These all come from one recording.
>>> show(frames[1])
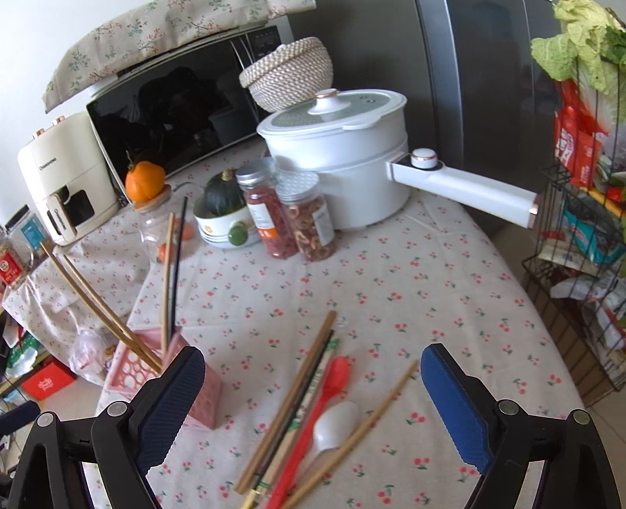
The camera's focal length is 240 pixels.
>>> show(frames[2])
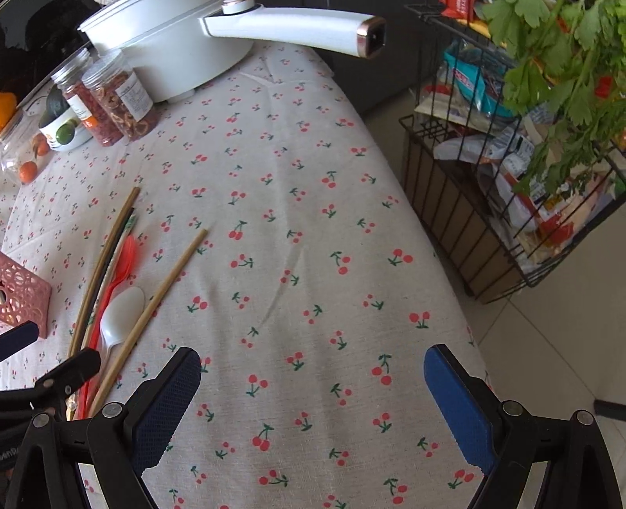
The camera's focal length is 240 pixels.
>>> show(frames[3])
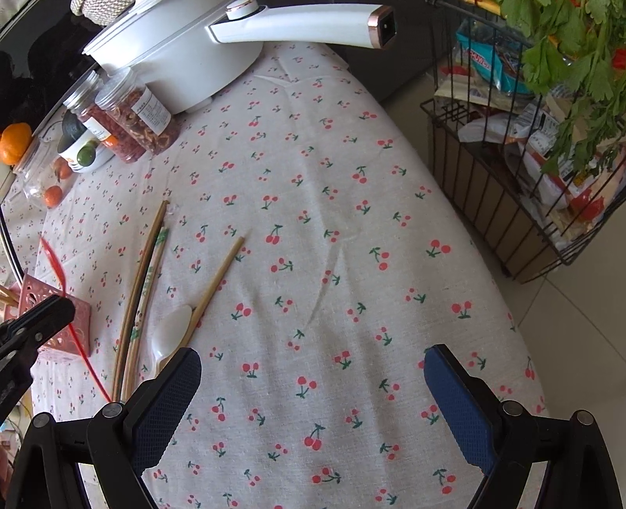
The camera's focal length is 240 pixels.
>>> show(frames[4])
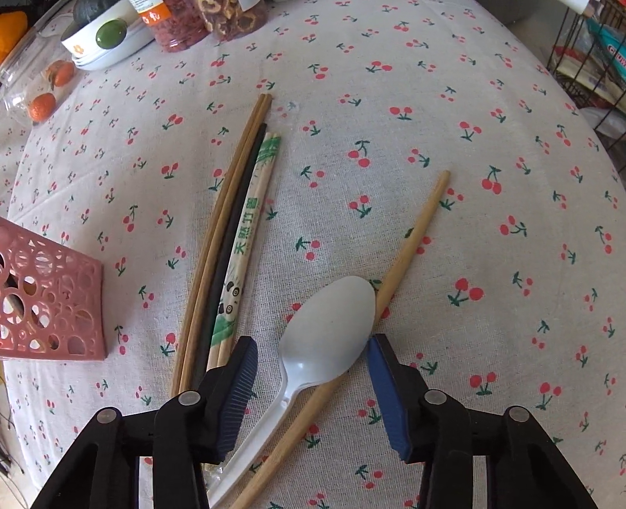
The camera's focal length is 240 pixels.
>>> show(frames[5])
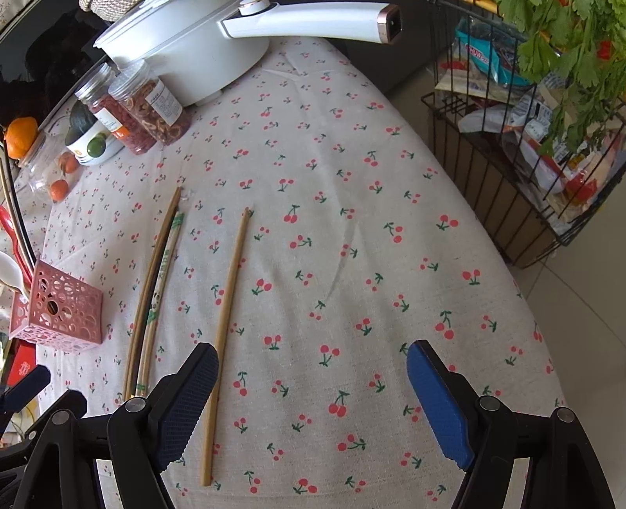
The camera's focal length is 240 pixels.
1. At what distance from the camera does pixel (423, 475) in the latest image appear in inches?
It's roughly 5.5 in from the lens.
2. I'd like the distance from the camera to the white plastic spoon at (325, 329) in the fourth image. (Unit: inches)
I'd say 4.7 in.
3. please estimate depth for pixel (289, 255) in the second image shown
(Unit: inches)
I'd say 8.4 in.
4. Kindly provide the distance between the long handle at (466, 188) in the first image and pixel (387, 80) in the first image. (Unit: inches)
About 16.9 in.
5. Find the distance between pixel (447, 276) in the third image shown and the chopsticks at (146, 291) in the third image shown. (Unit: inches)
My estimate is 10.2 in.
